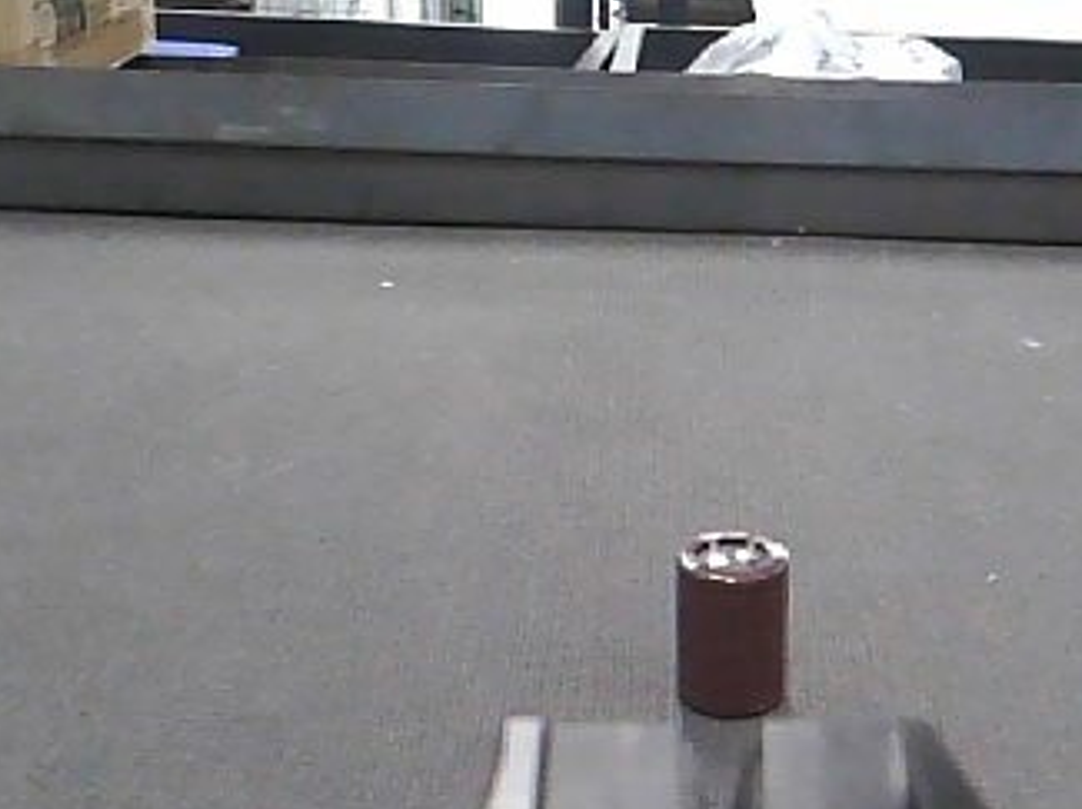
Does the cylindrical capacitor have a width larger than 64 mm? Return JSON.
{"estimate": false}
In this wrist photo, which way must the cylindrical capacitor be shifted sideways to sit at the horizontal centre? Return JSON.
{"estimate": "left"}
